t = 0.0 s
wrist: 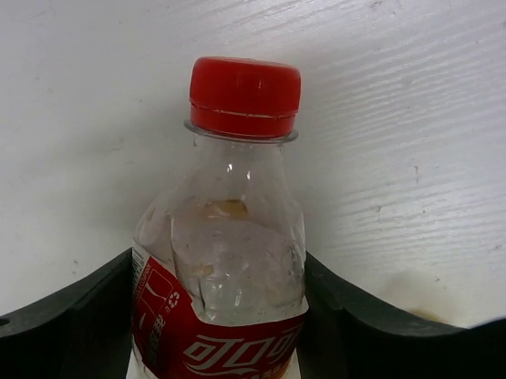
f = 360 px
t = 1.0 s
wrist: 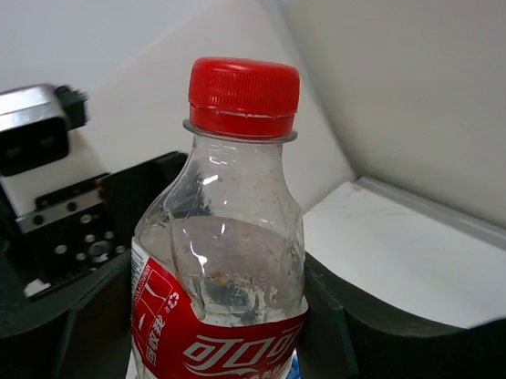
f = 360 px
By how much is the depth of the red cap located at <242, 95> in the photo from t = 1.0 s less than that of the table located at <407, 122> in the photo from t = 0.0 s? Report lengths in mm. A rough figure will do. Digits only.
35
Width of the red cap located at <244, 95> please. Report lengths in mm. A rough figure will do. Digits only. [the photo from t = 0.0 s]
20
